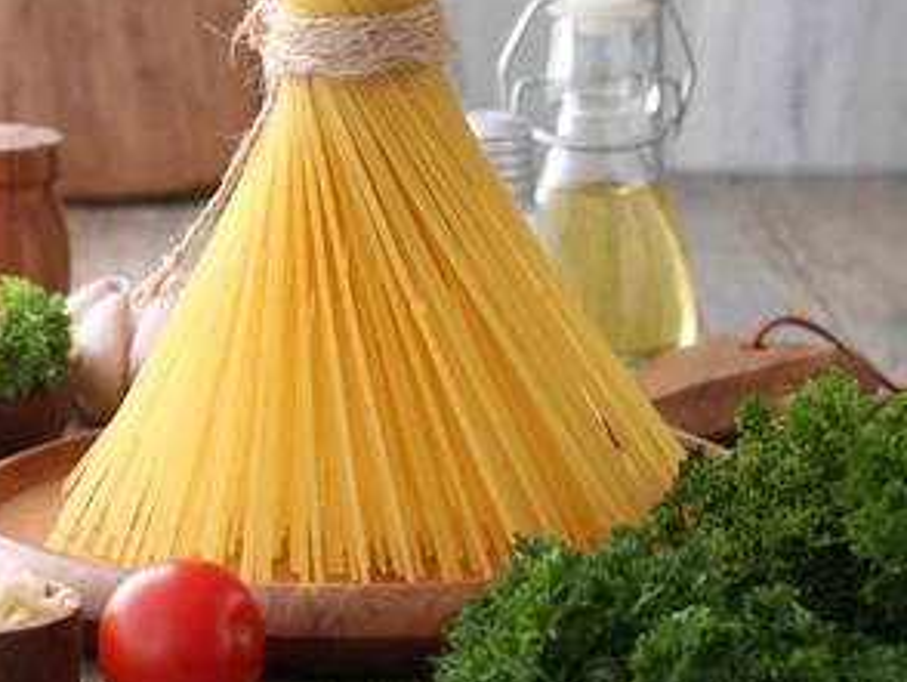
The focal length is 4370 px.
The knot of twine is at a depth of 90.0 centimetres.
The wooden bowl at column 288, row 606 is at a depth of 87.2 centimetres.
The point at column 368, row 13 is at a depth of 90.0 centimetres.
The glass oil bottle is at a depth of 112.1 centimetres.
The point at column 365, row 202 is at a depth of 89.4 centimetres.
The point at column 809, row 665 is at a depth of 81.2 centimetres.
